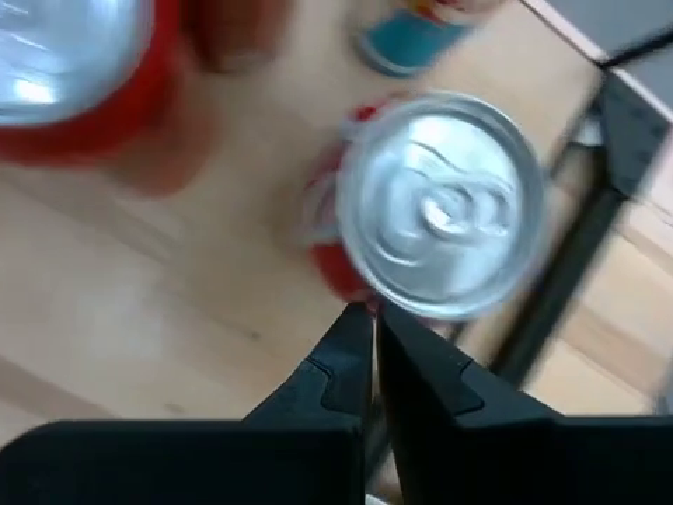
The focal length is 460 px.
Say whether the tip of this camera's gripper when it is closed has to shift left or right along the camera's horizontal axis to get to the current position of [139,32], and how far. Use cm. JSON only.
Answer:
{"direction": "left", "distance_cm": 5.2}

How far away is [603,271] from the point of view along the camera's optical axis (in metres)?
0.311

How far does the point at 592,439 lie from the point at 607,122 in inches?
12.03

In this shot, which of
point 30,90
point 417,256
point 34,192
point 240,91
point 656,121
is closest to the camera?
point 30,90

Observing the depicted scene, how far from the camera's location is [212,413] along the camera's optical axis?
0.265 metres

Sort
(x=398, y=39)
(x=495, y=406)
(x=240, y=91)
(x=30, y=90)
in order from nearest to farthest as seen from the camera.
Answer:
(x=495, y=406) → (x=30, y=90) → (x=398, y=39) → (x=240, y=91)

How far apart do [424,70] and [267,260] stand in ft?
0.438

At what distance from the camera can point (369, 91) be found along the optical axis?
0.229 meters

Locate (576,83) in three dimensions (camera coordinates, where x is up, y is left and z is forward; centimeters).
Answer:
(9.5, -13.6, 25.4)

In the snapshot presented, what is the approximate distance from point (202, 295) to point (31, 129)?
176 mm

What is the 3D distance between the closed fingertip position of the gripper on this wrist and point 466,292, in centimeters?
2.6

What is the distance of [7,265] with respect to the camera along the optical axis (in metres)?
0.241

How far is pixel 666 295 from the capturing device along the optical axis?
0.324 m

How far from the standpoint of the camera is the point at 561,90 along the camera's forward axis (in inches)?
9.90

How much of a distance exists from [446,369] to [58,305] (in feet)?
0.795

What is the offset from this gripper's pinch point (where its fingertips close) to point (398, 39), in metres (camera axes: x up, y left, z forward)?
(0.107, -0.015, 0.082)

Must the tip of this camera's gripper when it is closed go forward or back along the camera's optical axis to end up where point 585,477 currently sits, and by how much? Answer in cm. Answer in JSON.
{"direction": "back", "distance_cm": 7.4}

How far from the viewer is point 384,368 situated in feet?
0.303

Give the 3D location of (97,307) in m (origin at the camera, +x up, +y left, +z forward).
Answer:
(-0.030, 0.131, 0.250)

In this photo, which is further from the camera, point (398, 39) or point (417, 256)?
point (398, 39)

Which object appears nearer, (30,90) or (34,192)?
(30,90)

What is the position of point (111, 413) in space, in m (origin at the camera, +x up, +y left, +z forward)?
(-0.089, 0.125, 0.254)

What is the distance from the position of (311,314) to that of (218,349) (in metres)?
0.058

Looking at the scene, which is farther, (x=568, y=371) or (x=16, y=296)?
(x=568, y=371)

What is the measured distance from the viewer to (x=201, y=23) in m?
0.161

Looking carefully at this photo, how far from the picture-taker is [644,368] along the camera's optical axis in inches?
12.73

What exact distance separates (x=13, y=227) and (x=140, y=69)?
19.4 centimetres
